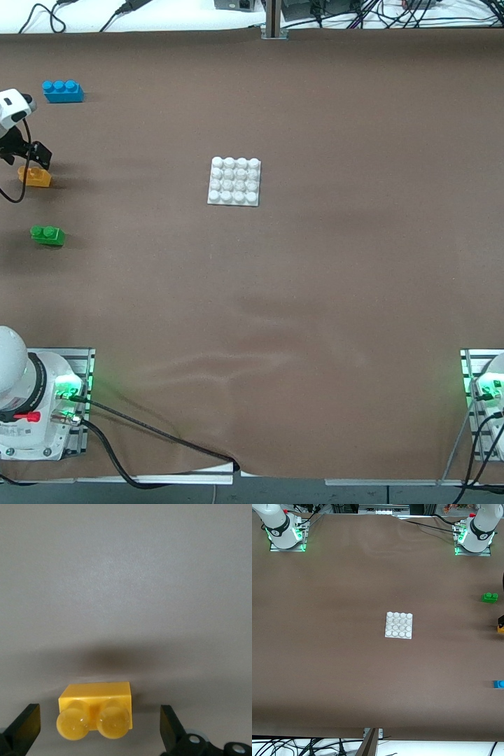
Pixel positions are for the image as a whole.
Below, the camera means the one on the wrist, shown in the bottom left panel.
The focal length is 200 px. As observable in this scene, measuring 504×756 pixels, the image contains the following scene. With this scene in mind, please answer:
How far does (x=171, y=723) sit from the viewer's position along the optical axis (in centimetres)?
12.3

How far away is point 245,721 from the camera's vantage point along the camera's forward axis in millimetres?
212

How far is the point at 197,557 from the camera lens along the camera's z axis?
20.0 cm

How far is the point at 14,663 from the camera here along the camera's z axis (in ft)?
0.65

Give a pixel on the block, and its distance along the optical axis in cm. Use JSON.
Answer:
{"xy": [95, 717], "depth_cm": 16.0}

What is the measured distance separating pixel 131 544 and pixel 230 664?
154mm

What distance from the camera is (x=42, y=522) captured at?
0.629 ft

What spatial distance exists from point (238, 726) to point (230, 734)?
0.01m

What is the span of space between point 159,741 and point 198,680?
7.4 centimetres

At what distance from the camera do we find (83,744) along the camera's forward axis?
0.21 m

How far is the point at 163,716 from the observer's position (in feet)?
0.46

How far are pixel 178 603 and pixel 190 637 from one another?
0.118ft

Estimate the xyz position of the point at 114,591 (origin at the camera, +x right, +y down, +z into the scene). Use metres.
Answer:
(-0.011, -0.037, 0.199)

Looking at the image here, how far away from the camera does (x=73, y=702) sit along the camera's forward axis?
162 millimetres

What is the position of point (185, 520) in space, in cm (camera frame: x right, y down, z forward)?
(5.7, -10.5, 19.8)
